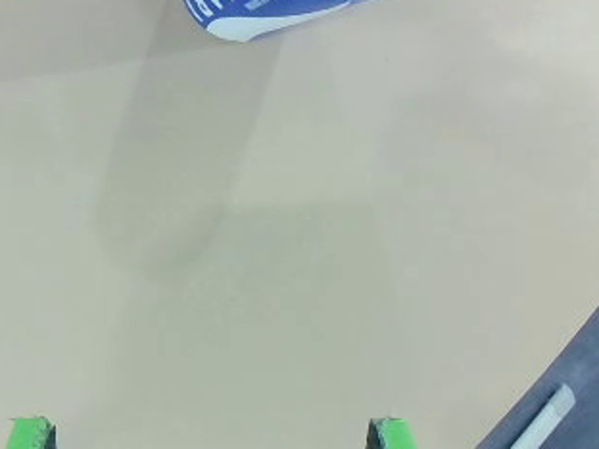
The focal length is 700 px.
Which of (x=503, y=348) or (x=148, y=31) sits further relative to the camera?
(x=503, y=348)

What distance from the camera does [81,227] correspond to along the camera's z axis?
0.923 feet

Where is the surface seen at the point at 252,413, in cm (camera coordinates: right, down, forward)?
(-2.1, 8.9, 31.8)

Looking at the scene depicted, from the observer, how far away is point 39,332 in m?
0.28

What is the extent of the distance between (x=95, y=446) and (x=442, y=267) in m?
0.19

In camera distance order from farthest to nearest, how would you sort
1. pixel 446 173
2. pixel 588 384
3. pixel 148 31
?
pixel 588 384
pixel 446 173
pixel 148 31

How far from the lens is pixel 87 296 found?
28.7 centimetres

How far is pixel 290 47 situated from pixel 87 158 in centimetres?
9.9

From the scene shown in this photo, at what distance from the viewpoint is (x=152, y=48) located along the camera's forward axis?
0.914ft

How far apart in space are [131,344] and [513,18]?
24.1 centimetres

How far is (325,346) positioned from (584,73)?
19.8cm

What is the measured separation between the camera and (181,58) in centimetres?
28.3

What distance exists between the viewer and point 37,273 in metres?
0.28

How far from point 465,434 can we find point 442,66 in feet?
0.63

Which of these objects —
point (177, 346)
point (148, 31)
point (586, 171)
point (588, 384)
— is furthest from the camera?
point (588, 384)

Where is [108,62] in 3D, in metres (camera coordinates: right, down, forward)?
(-0.077, -0.068, 0.274)

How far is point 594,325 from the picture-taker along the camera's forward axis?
4.793 ft

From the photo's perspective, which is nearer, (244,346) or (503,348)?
(244,346)

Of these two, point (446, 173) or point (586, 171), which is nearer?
point (446, 173)

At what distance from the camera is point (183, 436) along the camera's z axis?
310 millimetres

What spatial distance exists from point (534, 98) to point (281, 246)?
0.494 feet

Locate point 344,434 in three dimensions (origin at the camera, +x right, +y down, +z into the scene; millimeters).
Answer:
(24, 104, 336)

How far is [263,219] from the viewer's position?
1.000 ft
